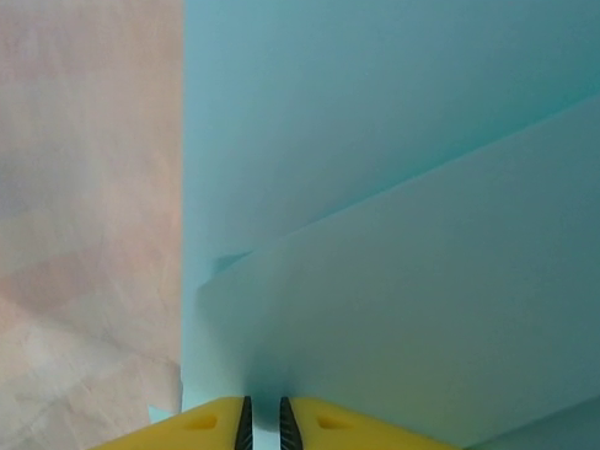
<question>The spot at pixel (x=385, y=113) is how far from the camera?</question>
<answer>6.0 cm.</answer>
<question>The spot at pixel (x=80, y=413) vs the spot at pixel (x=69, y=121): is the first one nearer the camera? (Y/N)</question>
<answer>N.</answer>
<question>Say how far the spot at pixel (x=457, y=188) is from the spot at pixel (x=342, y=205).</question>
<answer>1.7 cm.</answer>
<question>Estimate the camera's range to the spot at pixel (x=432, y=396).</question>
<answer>6.9 cm.</answer>
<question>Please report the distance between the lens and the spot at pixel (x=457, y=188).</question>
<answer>5.8 cm.</answer>
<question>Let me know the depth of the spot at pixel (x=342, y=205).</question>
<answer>6.8 cm.</answer>
